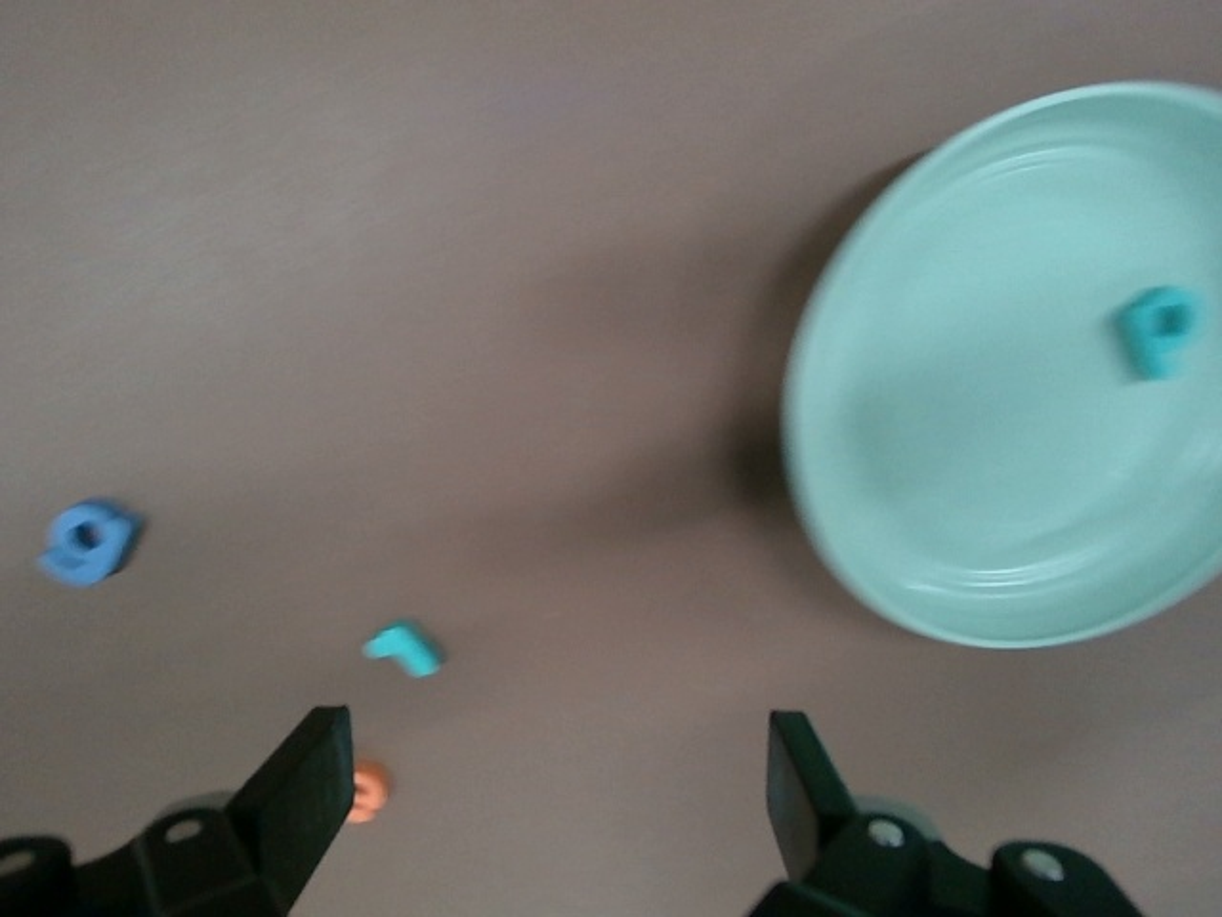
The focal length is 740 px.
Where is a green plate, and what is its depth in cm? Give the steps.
Location: (1007, 486)
Opposite edges: (1002, 113), (1002, 646)
Apparent size = 646 - 113 = 533 px
Actual size ≈ 19.5 cm
Depth = focal length × actual size / apparent size = 740 × 19.5 / 533 = 27.1 cm
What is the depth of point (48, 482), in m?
0.269
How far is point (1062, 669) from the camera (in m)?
0.321
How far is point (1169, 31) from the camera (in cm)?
24.4
